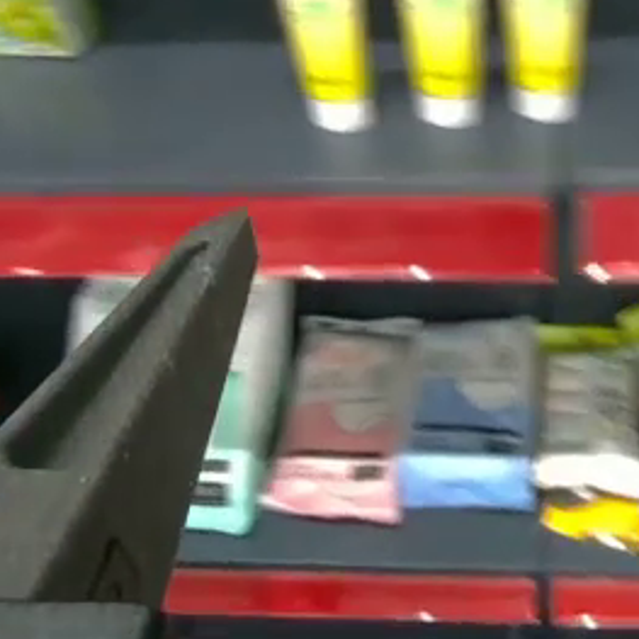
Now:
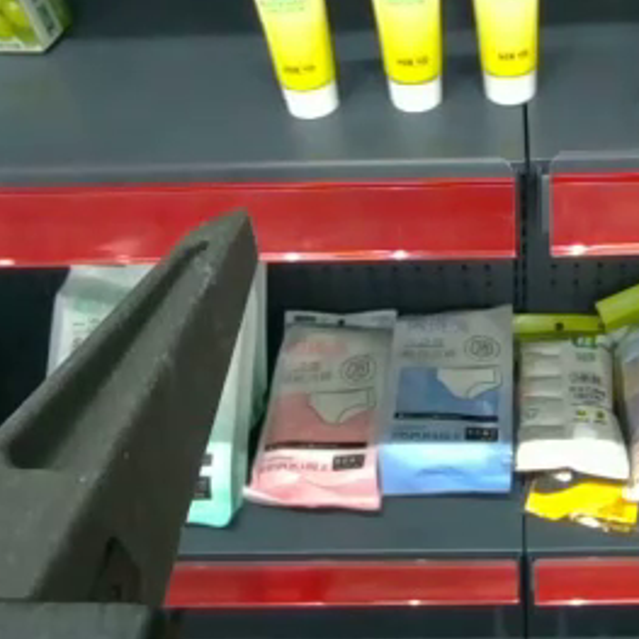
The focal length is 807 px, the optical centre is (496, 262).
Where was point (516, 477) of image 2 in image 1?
[536, 493]
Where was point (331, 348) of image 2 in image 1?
[352, 356]
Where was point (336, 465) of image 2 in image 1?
[355, 475]
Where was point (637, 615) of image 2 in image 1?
out of view
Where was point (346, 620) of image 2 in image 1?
[360, 629]
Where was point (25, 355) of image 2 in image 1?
[47, 355]
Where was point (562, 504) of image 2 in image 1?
[582, 521]
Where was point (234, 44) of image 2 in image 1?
[264, 53]
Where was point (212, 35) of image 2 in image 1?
[242, 42]
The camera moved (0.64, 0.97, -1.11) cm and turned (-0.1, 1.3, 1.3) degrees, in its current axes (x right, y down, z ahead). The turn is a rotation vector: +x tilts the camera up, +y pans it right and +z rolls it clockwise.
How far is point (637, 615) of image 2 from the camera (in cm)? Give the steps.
In image 1: out of view, so can't triangulate
Estimated depth ≈ 78.6 cm
